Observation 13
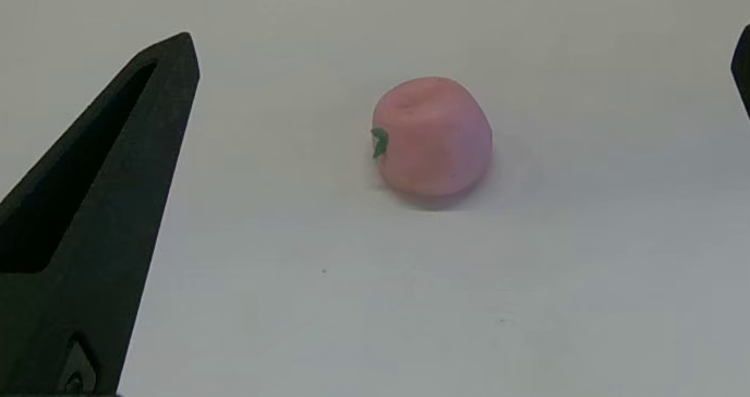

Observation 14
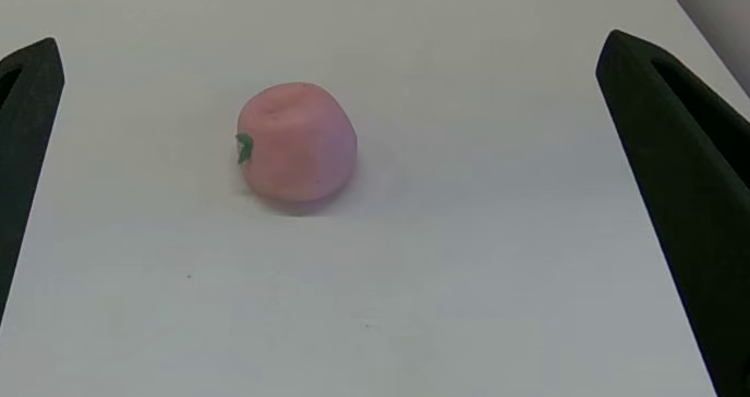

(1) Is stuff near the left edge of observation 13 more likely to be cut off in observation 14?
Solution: Yes.
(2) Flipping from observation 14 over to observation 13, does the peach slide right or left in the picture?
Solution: Right.
